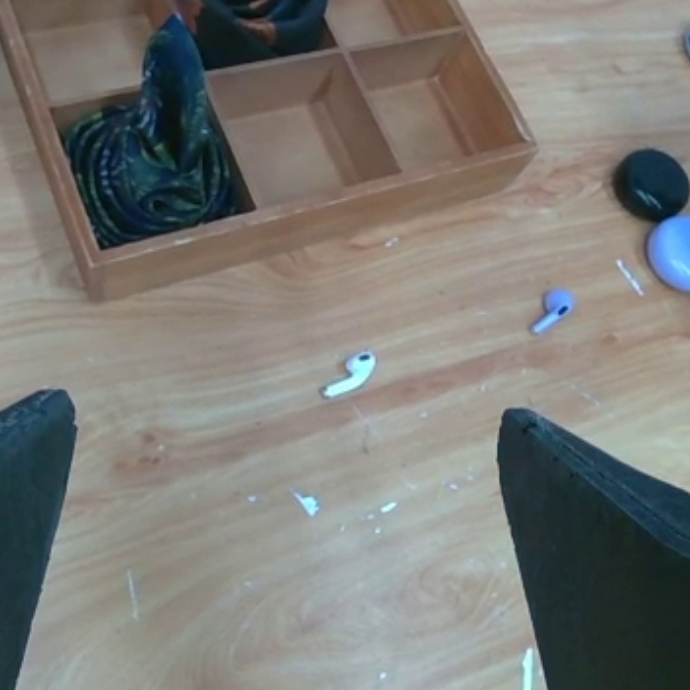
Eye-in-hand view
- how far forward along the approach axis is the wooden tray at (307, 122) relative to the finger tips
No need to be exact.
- Approx. 12 in.
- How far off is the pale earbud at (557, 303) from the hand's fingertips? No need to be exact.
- It measures 13 in.
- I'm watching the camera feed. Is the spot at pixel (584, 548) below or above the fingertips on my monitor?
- In the camera image, the spot at pixel (584, 548) is below the fingertips.
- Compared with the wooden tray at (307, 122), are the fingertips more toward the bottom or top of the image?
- The fingertips are nearer the bottom of the image than the wooden tray at (307, 122).
